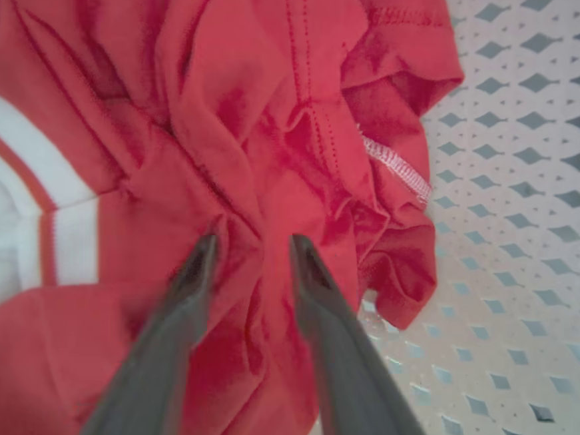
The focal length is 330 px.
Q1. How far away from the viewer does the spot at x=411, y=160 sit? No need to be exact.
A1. 137 mm

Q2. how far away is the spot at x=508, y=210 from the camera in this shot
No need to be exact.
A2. 118 mm

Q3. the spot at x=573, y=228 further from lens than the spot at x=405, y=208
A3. No

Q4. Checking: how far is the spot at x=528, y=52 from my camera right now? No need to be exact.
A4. 102 mm

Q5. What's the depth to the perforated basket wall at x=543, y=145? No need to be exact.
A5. 106 mm

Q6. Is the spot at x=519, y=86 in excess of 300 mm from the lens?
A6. No

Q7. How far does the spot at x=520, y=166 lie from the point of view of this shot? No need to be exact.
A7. 112 mm

